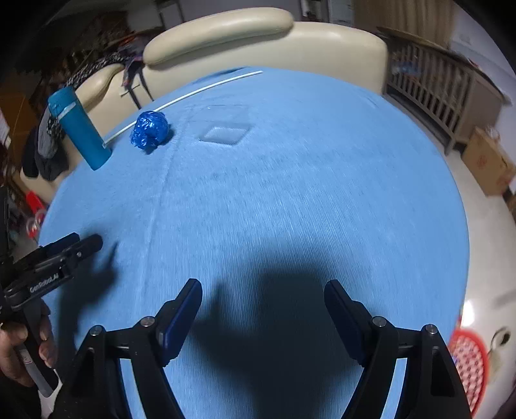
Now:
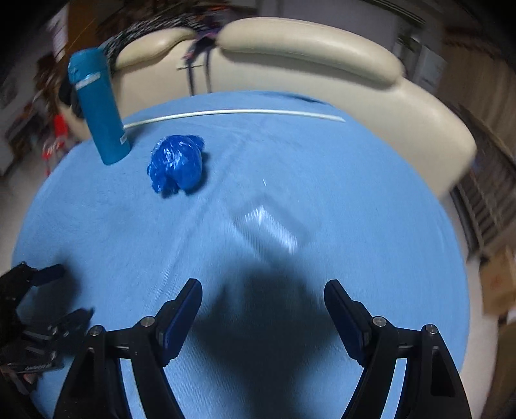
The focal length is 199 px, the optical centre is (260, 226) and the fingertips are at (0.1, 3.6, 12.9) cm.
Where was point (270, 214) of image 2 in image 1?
[223, 126]
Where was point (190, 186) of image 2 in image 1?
[164, 138]
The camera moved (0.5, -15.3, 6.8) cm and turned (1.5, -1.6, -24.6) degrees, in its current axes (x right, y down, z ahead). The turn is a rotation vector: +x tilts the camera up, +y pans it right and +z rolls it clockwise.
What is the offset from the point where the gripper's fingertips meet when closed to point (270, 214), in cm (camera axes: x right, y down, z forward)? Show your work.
Match in image 1: (223, 126)
Lens distortion: too large to triangulate
Depth ≈ 23.4 cm
Right of the camera = (x - centre x) · depth / focal length = (270 - 260) · 23.4 / 199 = 1.2 cm
Down from the camera = (y - centre y) · depth / focal length = (214 - 226) · 23.4 / 199 = -1.4 cm
From the fingertips = (right, down, depth) - fingertips = (1.2, -1.4, 23.4) - (0.1, 3.6, 12.9) = (1.1, -5.0, 10.5) cm
Would the fingertips close on that exact spot? no
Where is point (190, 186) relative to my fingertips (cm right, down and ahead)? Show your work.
Match in image 1: (164, 138)
Lens distortion: too large to triangulate
Depth ≈ 21.9 cm
Right of the camera ≈ -8.2 cm
Down from the camera ≈ -4.7 cm
From the fingertips = (right, down, depth) - fingertips = (-8.2, -4.7, 21.9) - (0.1, 3.6, 12.9) = (-8.3, -8.3, 9.0) cm
Would the fingertips close on that exact spot? no
